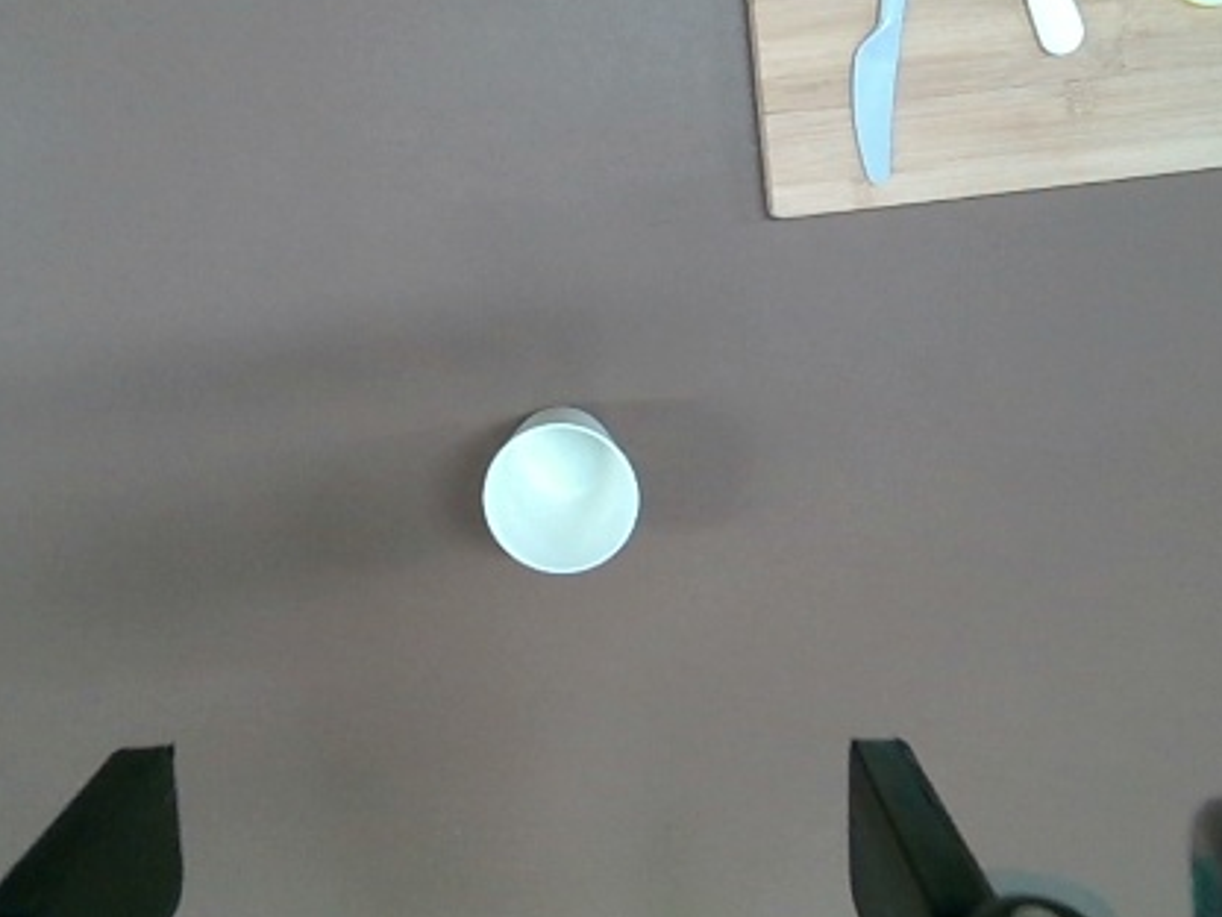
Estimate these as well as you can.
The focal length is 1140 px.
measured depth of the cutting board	60.7 cm.
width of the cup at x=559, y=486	7.7 cm.
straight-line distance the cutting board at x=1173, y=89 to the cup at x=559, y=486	39.1 cm.
